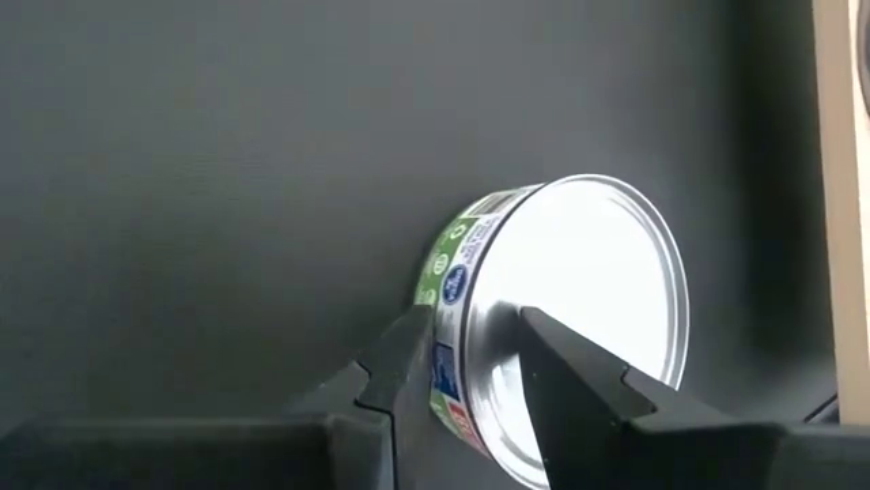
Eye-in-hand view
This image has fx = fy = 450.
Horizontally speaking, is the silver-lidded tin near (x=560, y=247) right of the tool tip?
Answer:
yes
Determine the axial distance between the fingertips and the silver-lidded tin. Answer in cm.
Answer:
1.5 cm
